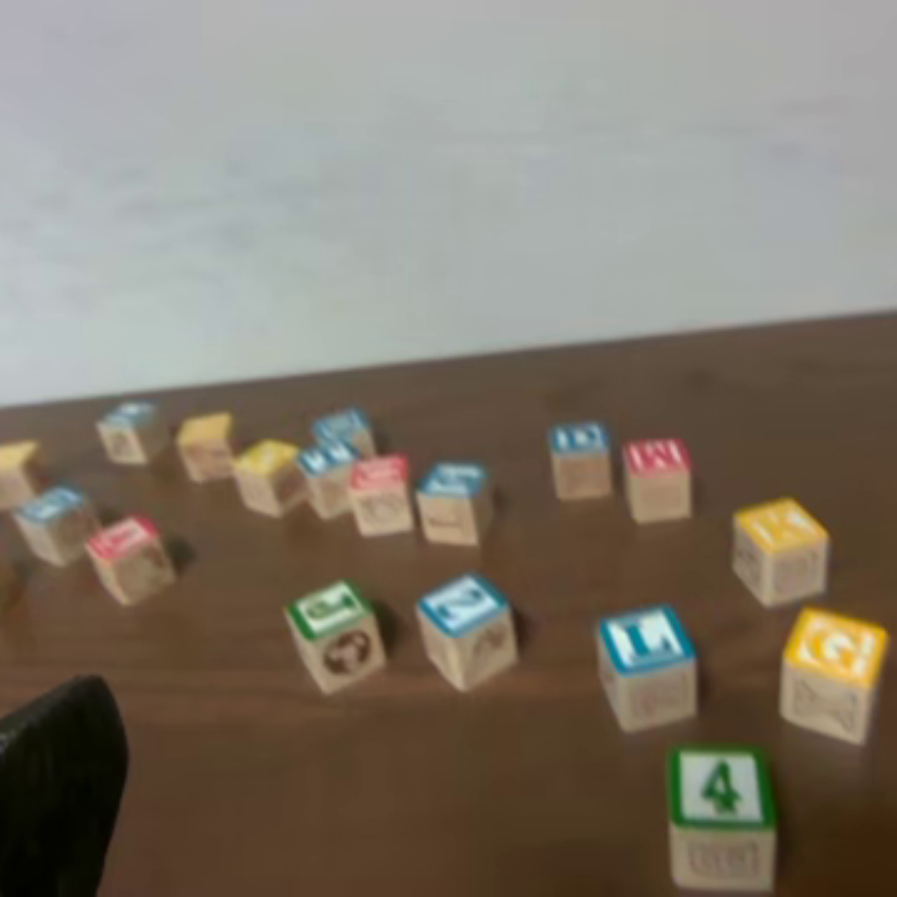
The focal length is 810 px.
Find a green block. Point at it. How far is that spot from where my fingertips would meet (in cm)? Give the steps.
Where the fingertips would meet: pixel (511, 741), depth ≈ 9.5 cm
Green block: pixel (716, 776), depth ≈ 25.0 cm
Forward = object depth - fingertip depth = 25.0 - 9.5 = 15.5 cm
Right of the fingertips ≈ 6.3 cm
Down from the fingertips ≈ 6.8 cm
Straight-line distance = √(forward² + right² + down²) = √(15.5² + 6.3² + 6.8²) = 18.1 cm
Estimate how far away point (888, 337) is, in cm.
57.6
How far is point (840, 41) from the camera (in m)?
0.527
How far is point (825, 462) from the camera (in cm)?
44.5
